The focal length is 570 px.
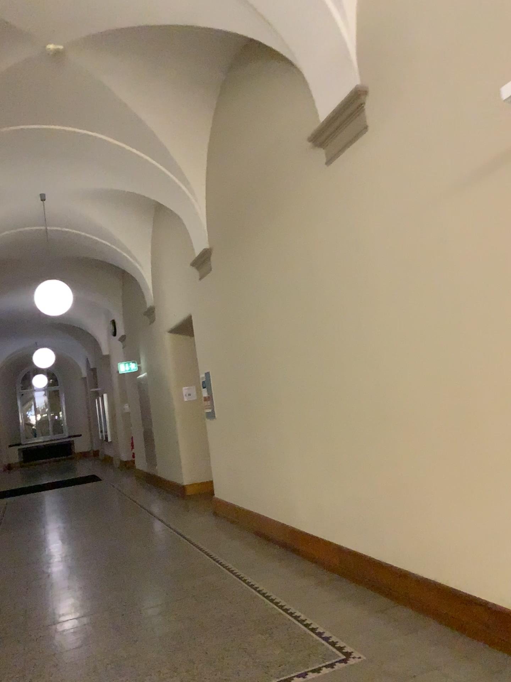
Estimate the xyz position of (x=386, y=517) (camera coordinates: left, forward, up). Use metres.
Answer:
(-0.88, 3.77, -1.22)

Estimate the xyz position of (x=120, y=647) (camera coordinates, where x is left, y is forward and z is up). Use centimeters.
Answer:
(84, 352, -195)

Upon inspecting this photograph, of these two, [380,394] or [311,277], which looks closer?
[380,394]

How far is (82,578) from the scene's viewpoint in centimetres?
486

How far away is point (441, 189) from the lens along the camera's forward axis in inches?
119

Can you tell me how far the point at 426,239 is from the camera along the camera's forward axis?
3.18 meters

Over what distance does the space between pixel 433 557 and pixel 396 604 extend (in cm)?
52

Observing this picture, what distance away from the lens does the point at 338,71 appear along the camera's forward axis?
3.90 meters

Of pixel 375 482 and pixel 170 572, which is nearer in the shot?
pixel 375 482

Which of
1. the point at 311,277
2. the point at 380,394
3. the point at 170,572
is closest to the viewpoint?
the point at 380,394

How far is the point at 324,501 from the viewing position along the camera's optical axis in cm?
455

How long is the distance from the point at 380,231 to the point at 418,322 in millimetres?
649

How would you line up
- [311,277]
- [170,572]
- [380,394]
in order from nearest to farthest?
1. [380,394]
2. [311,277]
3. [170,572]

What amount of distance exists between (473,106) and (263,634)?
124 inches

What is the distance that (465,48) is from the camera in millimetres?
2783

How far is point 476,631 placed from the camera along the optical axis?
2996 millimetres

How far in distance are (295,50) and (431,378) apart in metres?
2.46

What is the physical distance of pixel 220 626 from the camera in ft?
11.8

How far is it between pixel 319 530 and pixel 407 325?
2.12 m

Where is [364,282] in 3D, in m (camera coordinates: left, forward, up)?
(-0.74, 3.78, 0.34)

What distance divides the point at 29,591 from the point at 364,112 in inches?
177

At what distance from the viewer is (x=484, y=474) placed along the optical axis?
9.54 feet
